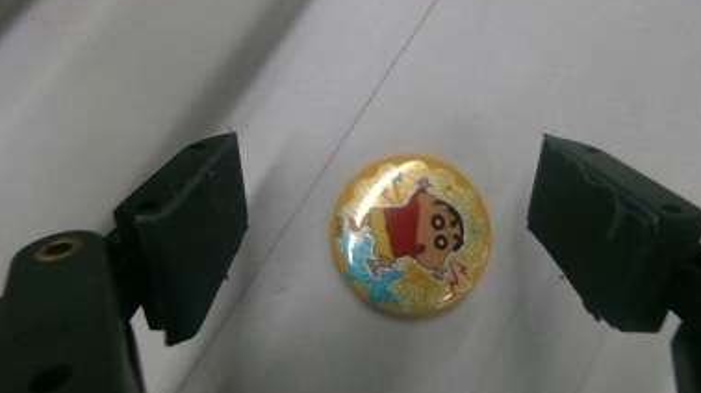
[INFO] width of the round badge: 4.3 cm
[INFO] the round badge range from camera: 10.9 cm
